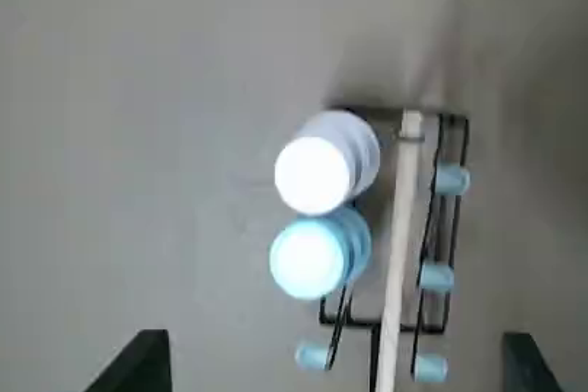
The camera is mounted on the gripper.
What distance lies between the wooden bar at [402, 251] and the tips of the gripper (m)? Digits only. 0.250
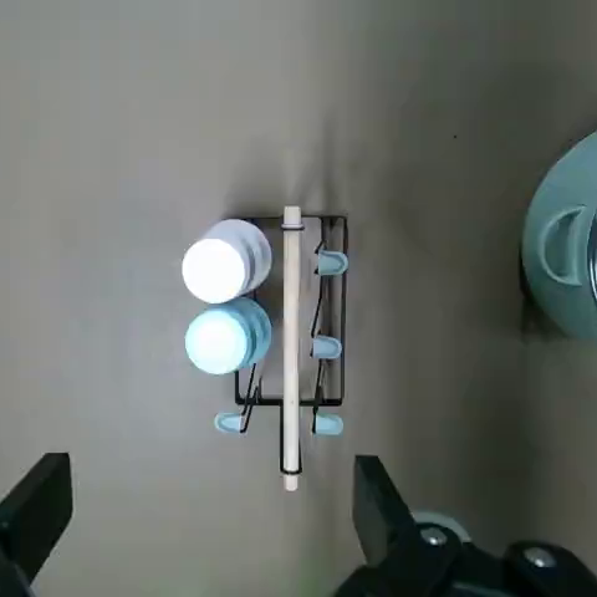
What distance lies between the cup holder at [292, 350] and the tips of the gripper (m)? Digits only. 0.260
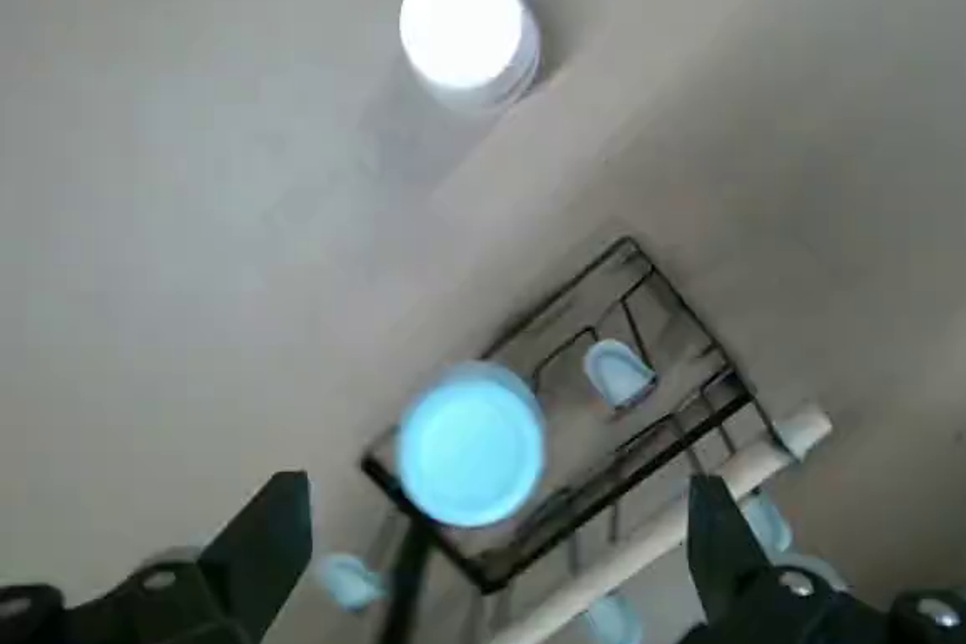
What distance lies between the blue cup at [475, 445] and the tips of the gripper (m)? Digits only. 0.094
